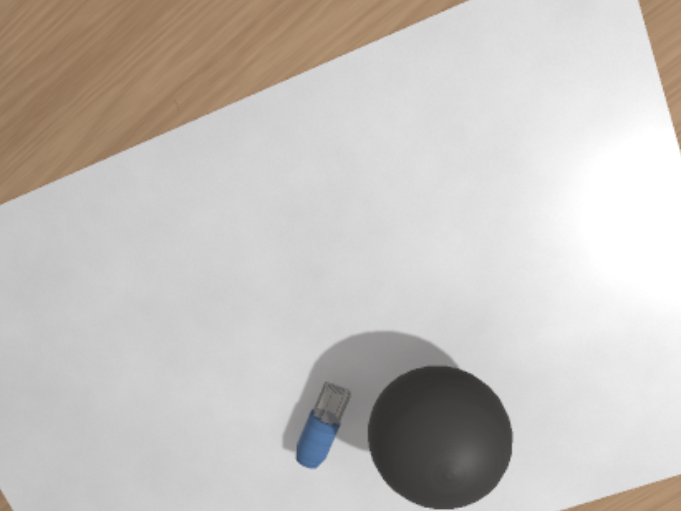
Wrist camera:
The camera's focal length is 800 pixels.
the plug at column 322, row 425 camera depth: 35.0 cm
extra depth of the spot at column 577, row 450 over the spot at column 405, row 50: 5.6 cm
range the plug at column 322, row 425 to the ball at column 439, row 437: 6.2 cm
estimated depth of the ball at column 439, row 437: 30.8 cm
